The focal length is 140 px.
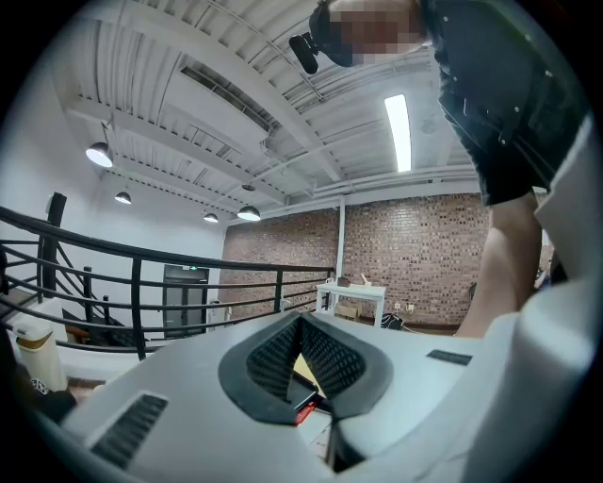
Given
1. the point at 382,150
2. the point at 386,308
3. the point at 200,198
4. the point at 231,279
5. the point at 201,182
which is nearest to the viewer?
the point at 382,150

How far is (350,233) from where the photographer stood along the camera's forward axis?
444.6cm

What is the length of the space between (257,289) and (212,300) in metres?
3.90

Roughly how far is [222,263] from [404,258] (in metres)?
4.24

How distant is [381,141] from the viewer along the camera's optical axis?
2776mm

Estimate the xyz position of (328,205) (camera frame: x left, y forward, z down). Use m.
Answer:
(-0.841, 4.920, -1.226)

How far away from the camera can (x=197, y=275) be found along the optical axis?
6.55m

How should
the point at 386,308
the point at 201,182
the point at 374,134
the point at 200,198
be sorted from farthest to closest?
the point at 200,198, the point at 201,182, the point at 386,308, the point at 374,134

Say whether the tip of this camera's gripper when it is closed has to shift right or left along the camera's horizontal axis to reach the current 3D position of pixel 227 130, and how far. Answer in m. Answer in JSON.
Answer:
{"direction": "left", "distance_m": 1.566}

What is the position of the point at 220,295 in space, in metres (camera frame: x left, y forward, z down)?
(5.148, 7.713, 3.452)

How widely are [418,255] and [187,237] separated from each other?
982.4 centimetres

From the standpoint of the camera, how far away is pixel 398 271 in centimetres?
353.9

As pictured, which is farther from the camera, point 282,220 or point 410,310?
point 282,220

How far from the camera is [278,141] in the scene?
3.10 meters

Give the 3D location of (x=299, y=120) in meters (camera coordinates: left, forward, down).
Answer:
(0.110, 2.375, -2.408)

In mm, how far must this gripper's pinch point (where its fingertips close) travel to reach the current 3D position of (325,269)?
4062

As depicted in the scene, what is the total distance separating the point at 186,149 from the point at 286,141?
2.74m

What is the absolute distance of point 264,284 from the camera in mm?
2165

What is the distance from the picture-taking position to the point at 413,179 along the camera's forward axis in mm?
3240

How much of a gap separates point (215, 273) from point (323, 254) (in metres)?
6.84

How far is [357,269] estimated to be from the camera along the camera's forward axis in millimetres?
4172

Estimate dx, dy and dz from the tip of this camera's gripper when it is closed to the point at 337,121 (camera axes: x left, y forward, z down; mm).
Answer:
(-699, 2376, -2586)

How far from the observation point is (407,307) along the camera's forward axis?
10.644 feet

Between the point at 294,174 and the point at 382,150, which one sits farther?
the point at 294,174

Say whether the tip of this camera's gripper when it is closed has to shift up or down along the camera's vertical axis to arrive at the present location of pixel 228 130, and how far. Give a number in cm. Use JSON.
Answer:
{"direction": "up", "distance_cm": 225.6}

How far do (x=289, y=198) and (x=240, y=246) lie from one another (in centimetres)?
391.0

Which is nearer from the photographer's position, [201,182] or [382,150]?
[382,150]
